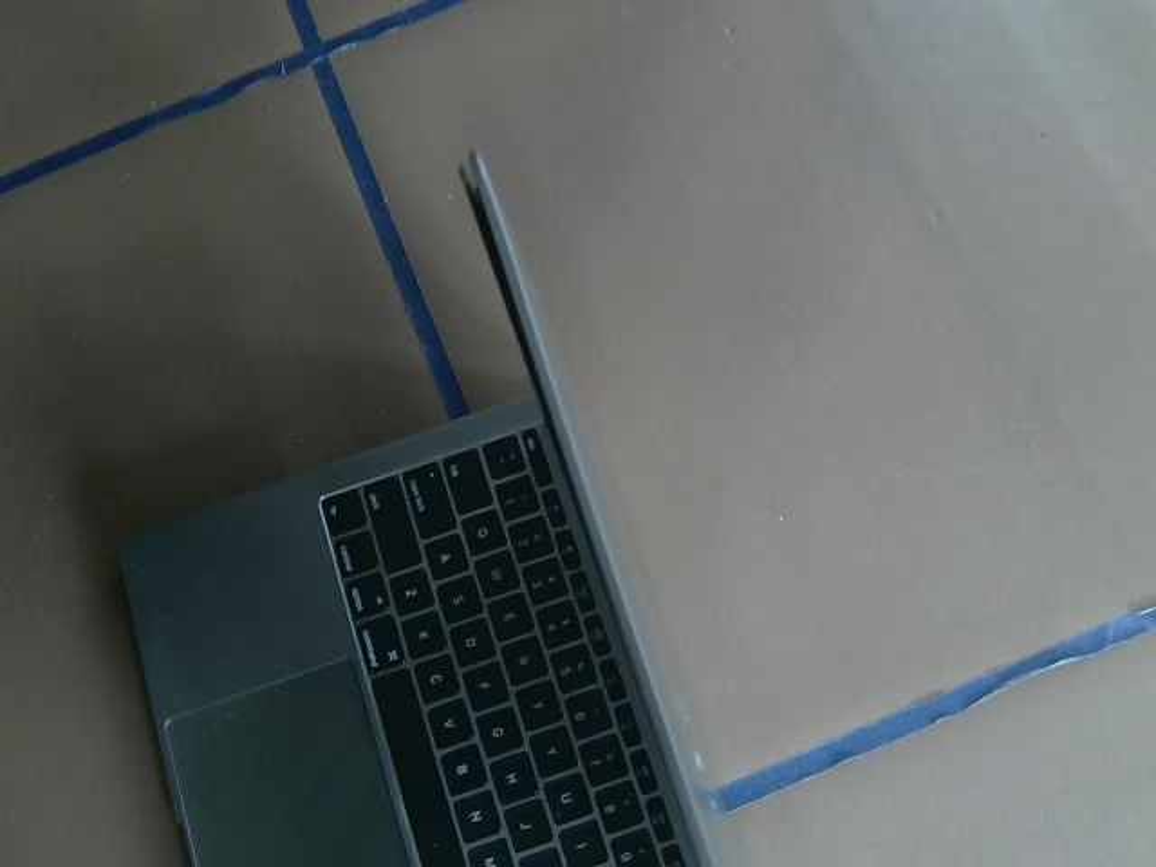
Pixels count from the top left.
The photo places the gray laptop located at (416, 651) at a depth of thirty-six centimetres.
